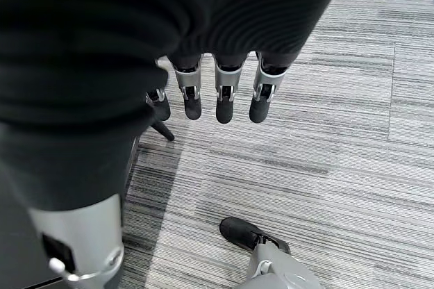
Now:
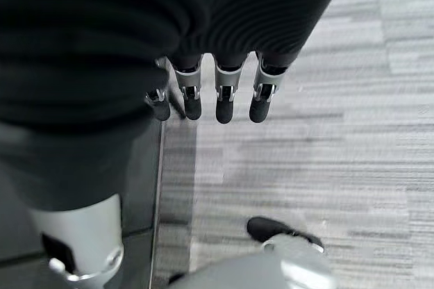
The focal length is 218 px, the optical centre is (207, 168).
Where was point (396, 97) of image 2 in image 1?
[387, 166]
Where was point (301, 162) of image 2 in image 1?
[274, 212]
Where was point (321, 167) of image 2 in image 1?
[292, 222]
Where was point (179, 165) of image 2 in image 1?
[156, 187]
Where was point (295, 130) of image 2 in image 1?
[275, 178]
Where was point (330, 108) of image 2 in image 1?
[315, 162]
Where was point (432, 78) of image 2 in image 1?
[431, 153]
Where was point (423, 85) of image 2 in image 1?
[420, 158]
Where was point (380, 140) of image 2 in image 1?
[360, 208]
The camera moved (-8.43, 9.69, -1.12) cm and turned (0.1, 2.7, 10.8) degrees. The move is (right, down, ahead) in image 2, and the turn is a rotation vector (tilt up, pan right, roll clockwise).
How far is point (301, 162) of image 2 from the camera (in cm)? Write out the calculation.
Match in image 1: (274, 212)
Lens distortion: small
Corrected for the turn = (274, 212) rotated by (-0.1, -2.7, -10.8) degrees = (270, 200)
Disparity in y = 200 − 162 = 38 px
Pixels from centre = 200 − 168 = 32 px
Depth = (focal length × move down − pixels from centre × move ahead) / disparity = (218 × 9.69 − 32 × (-1.12)) / 38 = (2112.42 − (-35.84)) / 38 = 2148.26 / 38 = 56.5 cm
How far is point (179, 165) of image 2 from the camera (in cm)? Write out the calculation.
Match in image 1: (156, 187)
Lens distortion: small
Corrected for the turn = (156, 187) rotated by (-0.1, -2.7, -10.8) degrees = (150, 198)
Disparity in y = 198 − 165 = 33 px
Pixels from centre = 198 − 168 = 30 px
Depth = (focal length × move down − pixels from centre × move ahead) / disparity = (218 × 9.69 − 30 × (-1.12)) / 33 = (2112.42 − (-33.6)) / 33 = 2146.02 / 33 = 65.0 cm
